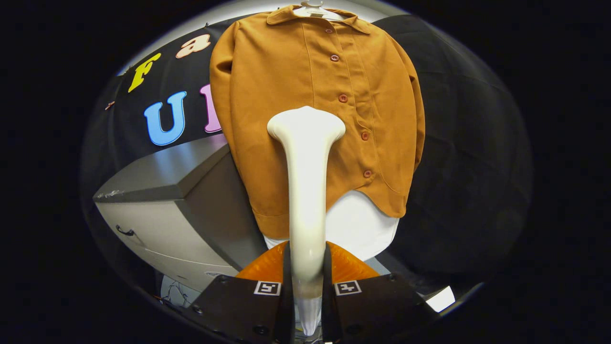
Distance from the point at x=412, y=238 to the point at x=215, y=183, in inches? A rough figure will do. approx. 36 in
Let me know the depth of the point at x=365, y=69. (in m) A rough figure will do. approx. 0.22 m
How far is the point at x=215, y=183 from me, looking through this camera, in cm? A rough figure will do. approx. 18 cm
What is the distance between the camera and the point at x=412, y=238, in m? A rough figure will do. approx. 0.66 m
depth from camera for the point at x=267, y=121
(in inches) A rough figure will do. approx. 9 in
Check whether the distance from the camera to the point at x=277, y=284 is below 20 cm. yes
